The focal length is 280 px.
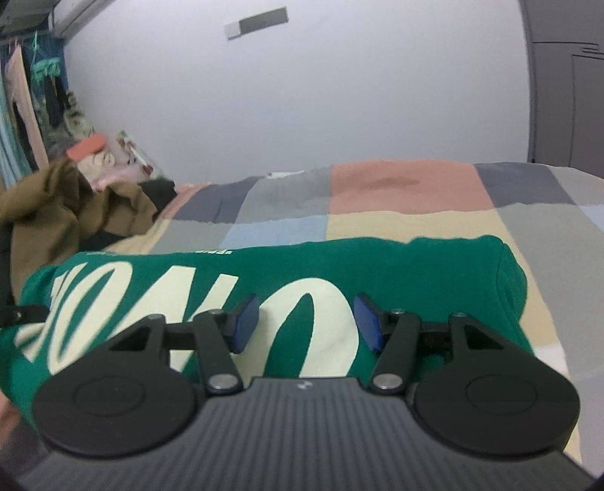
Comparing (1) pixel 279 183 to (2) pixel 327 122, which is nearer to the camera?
(1) pixel 279 183

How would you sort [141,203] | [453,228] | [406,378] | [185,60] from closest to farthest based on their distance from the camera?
1. [406,378]
2. [453,228]
3. [141,203]
4. [185,60]

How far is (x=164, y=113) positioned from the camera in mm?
1394

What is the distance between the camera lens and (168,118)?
4.619 ft

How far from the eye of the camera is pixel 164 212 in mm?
531

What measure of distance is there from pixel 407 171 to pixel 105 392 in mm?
448

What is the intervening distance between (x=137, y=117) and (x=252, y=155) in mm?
833

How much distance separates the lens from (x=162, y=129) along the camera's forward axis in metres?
1.451

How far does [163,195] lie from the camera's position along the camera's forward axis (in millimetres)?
547

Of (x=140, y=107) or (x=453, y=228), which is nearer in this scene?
(x=453, y=228)

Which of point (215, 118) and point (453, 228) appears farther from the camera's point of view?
point (215, 118)

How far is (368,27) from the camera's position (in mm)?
1007

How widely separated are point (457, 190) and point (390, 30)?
3.634ft

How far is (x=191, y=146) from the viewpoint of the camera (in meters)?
1.493

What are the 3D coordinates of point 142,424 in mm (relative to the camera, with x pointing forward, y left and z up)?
(39, 32, -37)

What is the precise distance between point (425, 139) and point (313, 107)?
58.6cm

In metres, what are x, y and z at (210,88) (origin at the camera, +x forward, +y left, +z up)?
(1.286, 0.506, 0.789)

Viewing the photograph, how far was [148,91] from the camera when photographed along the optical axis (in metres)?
1.318

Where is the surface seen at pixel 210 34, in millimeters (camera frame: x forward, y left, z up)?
(1112, 494, 1052)

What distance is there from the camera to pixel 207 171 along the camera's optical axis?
157.1 centimetres

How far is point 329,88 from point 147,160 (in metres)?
1.213

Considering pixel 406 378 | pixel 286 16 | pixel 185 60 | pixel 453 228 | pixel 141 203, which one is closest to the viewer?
pixel 406 378

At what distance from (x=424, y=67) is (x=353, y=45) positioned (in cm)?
35.3
